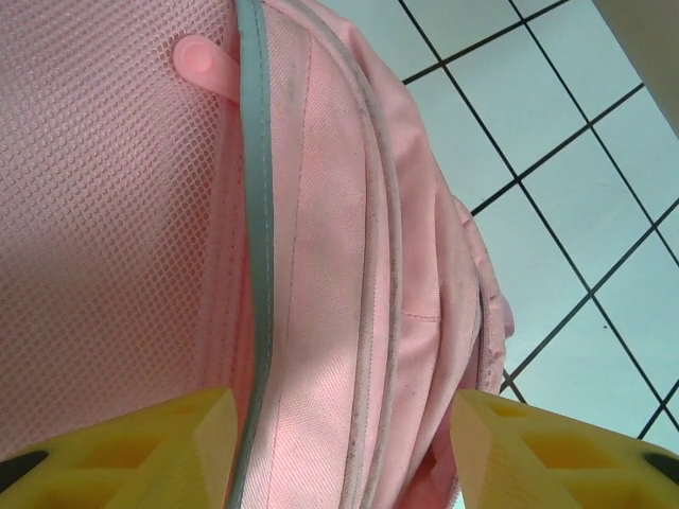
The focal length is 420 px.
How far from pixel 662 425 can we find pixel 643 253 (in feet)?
0.425

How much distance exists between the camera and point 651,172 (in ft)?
1.168

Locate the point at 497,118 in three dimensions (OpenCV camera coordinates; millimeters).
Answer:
(118, -102, 308)

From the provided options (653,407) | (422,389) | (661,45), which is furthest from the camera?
(661,45)

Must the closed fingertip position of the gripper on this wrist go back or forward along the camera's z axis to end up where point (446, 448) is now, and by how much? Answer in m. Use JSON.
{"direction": "forward", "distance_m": 0.099}

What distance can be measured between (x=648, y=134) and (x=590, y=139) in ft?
0.240

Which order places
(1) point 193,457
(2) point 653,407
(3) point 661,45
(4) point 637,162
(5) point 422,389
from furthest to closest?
(3) point 661,45
(4) point 637,162
(2) point 653,407
(5) point 422,389
(1) point 193,457

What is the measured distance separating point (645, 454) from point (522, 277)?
0.238m

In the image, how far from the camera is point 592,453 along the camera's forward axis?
0.068 meters

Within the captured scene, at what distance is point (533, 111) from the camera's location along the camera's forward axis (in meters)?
0.322

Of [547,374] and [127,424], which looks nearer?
[127,424]

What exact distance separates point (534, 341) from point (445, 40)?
0.734ft

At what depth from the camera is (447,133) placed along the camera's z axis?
0.951ft

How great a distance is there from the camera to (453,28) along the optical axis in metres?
0.311

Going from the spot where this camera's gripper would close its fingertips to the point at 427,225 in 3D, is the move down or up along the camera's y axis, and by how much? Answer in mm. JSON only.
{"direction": "up", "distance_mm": 48}

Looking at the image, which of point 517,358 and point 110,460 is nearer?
point 110,460

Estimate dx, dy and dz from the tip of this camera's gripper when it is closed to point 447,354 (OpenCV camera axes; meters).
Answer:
(0.047, 0.009, 0.092)

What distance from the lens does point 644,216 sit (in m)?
0.342

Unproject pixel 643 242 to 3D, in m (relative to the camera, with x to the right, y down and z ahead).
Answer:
(0.247, -0.012, 0.336)

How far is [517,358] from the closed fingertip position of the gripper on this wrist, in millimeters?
217

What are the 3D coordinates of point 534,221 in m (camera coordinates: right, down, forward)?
(0.142, -0.026, 0.301)

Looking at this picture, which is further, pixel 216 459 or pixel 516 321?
pixel 516 321

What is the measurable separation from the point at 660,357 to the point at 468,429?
32.4 cm

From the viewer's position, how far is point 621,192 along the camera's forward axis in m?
0.338

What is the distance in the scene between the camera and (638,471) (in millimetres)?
60

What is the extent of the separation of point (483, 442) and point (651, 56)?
465 millimetres

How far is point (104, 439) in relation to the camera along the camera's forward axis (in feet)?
0.227
